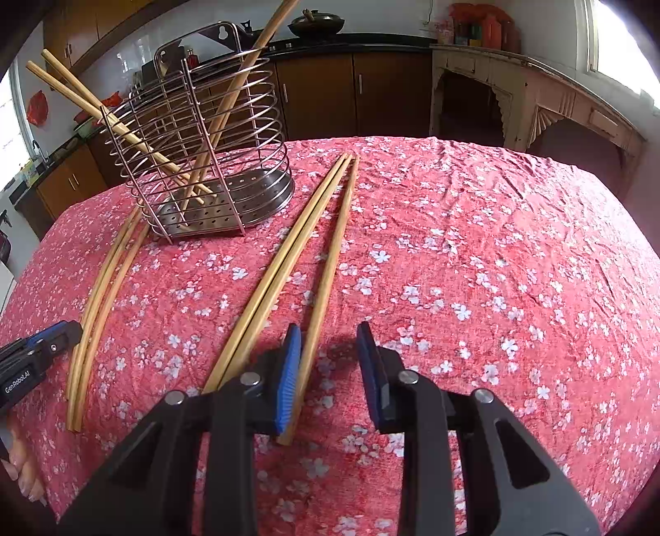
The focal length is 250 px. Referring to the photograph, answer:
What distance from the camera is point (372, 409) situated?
74 mm

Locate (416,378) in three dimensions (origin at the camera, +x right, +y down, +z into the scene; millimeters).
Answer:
(29, 36, 75)

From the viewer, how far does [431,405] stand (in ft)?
0.205

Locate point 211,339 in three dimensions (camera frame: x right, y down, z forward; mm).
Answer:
(-69, 42, 134)

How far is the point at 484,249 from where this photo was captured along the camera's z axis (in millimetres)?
166

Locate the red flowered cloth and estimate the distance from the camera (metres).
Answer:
(496, 269), 0.150 metres

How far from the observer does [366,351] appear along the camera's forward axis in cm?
9.7

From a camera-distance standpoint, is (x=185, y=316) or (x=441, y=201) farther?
(x=441, y=201)

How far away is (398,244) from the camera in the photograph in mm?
174

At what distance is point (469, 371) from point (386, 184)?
174mm

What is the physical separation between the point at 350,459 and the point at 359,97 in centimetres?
138.7

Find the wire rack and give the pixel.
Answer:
(198, 157)

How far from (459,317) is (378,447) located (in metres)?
0.084

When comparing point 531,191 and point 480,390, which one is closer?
point 480,390

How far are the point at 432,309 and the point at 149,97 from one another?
6.097ft

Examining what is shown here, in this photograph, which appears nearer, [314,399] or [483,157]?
[314,399]

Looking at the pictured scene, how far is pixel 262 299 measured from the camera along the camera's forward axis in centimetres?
14.8

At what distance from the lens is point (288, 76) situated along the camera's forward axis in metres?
0.983

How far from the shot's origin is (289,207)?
0.211 m
